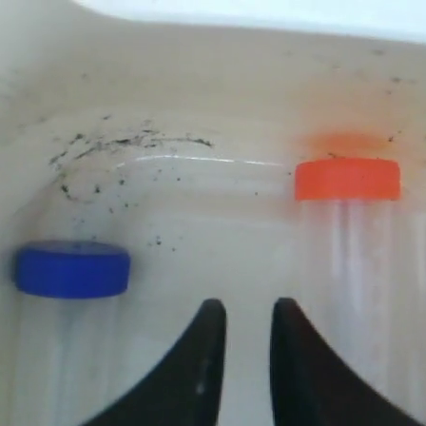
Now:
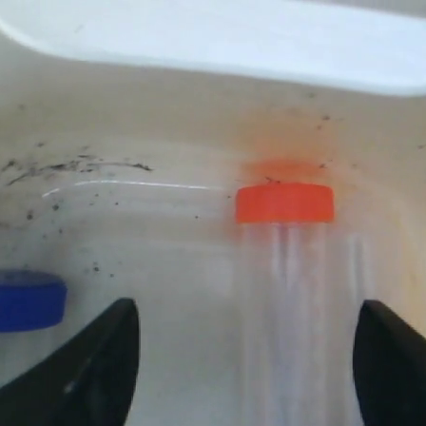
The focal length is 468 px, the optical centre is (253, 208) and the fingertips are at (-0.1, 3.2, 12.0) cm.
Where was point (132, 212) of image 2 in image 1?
[193, 188]
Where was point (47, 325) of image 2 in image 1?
[112, 294]
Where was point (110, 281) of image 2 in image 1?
[172, 256]
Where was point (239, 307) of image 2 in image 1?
[298, 286]
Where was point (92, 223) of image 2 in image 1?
[156, 198]
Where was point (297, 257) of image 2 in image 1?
[359, 236]
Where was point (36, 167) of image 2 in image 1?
[102, 142]
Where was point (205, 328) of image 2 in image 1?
[264, 306]
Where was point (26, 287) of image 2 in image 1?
[92, 257]
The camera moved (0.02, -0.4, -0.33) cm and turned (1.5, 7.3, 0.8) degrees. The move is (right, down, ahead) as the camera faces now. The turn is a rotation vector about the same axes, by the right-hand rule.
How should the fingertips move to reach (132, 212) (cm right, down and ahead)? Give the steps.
Match in image 1: (193, 188)
Lens distortion: small
With the camera's turn undone = (193, 188) rotated by (-1.5, -7.3, -0.8) degrees = (131, 201)
Parallax in y = 201 − 212 = -11 px
Pixels from centre = 201 − 208 = -7 px
Depth = (focal length × move down − pixels from centre × move ahead) ÷ parallax = (468 × (-0.4) − (-7) × (-0.33)) ÷ (-11) = (-187.2 − 2.31) ÷ (-11) = -189.51 ÷ (-11) = 17.2 cm
Right of the camera = (x − centre x) × depth ÷ focal length = (132 − 253) × 17.2 ÷ 468 = -4.4 cm
Down from the camera = (y − centre y) × depth ÷ focal length = (212 − 208) × 17.2 ÷ 468 = 0.1 cm
Offset = (right, down, depth) − fingertips = (-4.4, 0.1, 17.2) − (-0.1, 3.2, 12.0) = (-4.3, -3.1, 5.2) cm
If I closed now, would that point be between the fingertips? no
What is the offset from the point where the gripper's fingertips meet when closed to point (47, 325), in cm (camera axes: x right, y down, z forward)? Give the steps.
Match in image 1: (112, 294)
Lens distortion: small
With the camera's turn undone = (112, 294) rotated by (-1.5, -7.3, -0.8) degrees = (44, 314)
Parallax in y = 314 − 325 = -11 px
Pixels from centre = 314 − 208 = 106 px
Depth = (focal length × move down − pixels from centre × move ahead) ÷ parallax = (468 × (-0.4) − 106 × (-0.33)) ÷ (-11) = (-187.2 − (-34.98)) ÷ (-11) = -152.22 ÷ (-11) = 13.8 cm
Right of the camera = (x − centre x) × depth ÷ focal length = (47 − 253) × 13.8 ÷ 468 = -6.1 cm
Down from the camera = (y − centre y) × depth ÷ focal length = (325 − 208) × 13.8 ÷ 468 = 3.5 cm
Offset = (right, down, depth) − fingertips = (-6.1, 3.5, 13.8) − (-0.1, 3.2, 12.0) = (-6.0, 0.3, 1.8) cm
If I closed now, would that point be between the fingertips? no
